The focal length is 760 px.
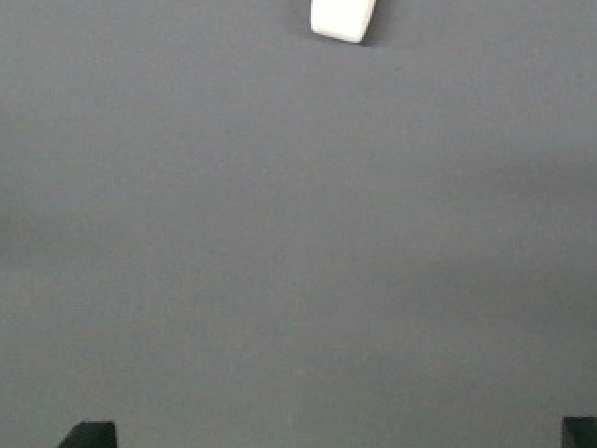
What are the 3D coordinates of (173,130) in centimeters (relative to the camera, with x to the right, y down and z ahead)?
(-8.9, -6.9, 56.1)

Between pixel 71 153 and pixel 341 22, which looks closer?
pixel 341 22

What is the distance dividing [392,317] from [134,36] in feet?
0.916

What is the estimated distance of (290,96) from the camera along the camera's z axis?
1.760 feet

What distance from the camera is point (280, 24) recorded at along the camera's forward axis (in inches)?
20.46

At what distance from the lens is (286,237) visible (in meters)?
0.575

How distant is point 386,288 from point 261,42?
0.667 feet

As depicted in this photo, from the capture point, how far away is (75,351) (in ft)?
2.116

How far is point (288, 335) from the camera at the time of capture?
60.4cm

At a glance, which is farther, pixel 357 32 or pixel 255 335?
pixel 255 335

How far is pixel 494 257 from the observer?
54.9 centimetres

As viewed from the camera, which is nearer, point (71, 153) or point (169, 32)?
point (169, 32)

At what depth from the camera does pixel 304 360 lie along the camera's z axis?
1.999 feet

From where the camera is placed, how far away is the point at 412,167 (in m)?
0.537

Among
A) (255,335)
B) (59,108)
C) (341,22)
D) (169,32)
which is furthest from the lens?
(255,335)

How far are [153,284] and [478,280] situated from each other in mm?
250

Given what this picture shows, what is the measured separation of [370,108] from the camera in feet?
1.733

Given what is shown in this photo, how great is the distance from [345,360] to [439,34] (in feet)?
0.863

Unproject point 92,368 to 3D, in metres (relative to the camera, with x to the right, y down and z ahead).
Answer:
(-0.165, 0.117, 0.648)

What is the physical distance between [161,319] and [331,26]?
27.5 cm

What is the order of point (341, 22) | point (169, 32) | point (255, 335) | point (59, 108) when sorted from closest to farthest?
point (341, 22), point (169, 32), point (59, 108), point (255, 335)

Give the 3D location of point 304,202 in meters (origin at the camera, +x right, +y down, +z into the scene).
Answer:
(0.006, -0.016, 0.562)

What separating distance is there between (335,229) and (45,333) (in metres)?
0.256
